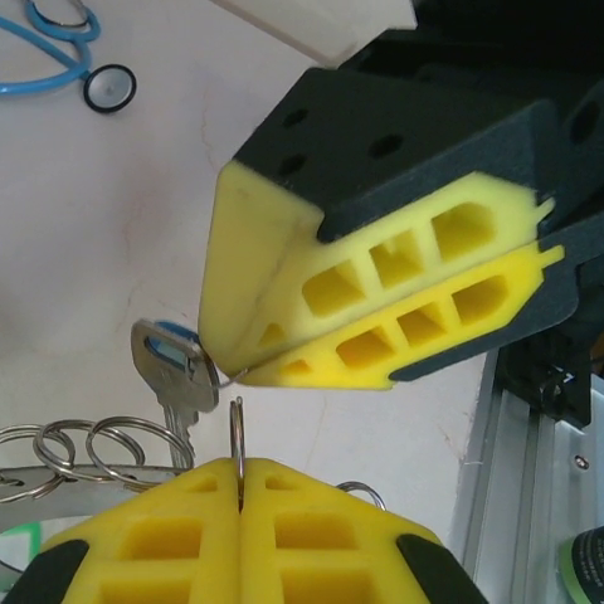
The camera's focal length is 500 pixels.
<question>I need the approach-axis distance from the fingertips to the blue stethoscope near 110,87. (in cm) Just the number.</question>
<answer>38.4</answer>
<question>I need the approach-axis distance from the fingertips to the silver key near 176,368. (in cm) Just the number.</question>
<answer>2.5</answer>
<question>I'm the arm. In my wrist camera, how far is the silver key near 176,368 above or below where I'm pointing? (in cm)</question>
<answer>up: 1.0</answer>
<question>Checking alignment with the blue stethoscope near 110,87: does the arm go left or right?</question>
<answer>left</answer>
<question>The silver key near 176,368, relative to the gripper: left side or right side?</question>
<answer>left</answer>
